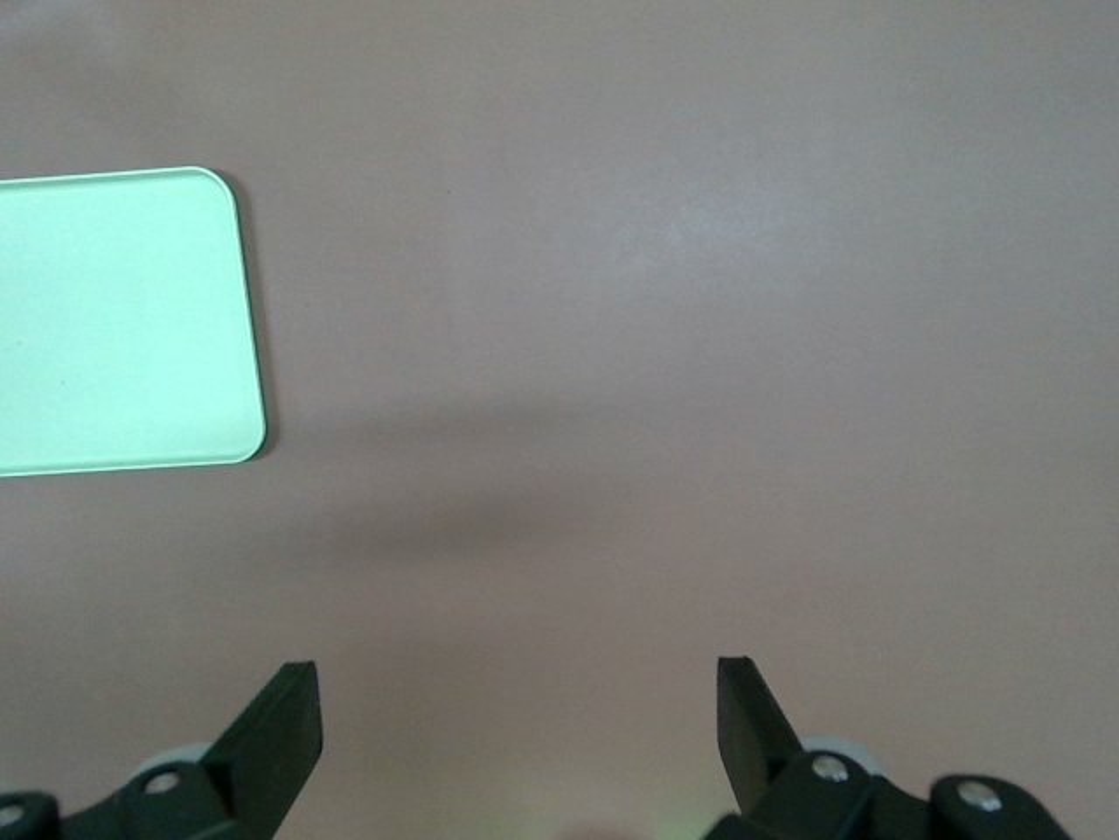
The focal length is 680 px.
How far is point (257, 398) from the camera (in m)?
0.622
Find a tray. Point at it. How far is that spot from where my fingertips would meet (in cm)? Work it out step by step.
Where the fingertips would meet: pixel (519, 669), depth ≈ 16.4 cm
Tray: pixel (126, 322), depth ≈ 61.5 cm
Forward = object depth - fingertip depth = 61.5 - 16.4 = 45.1 cm
Right of the fingertips ≈ -39.0 cm
Down from the fingertips ≈ -15.2 cm
Straight-line distance = sqrt(forward^2 + right^2 + down^2) = sqrt(45.1^2 + (-39.0)^2 + (-15.2)^2) = 61.5 cm
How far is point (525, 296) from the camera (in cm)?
60.3
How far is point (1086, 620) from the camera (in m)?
0.632
